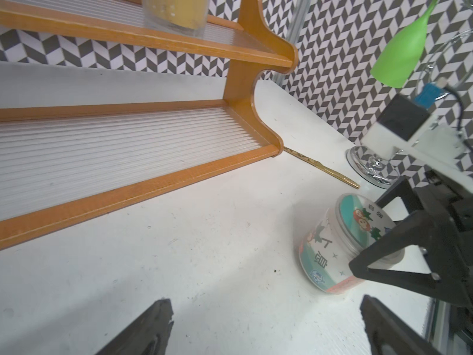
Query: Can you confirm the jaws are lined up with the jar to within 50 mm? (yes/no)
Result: No
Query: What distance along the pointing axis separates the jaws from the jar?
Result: About 98 mm
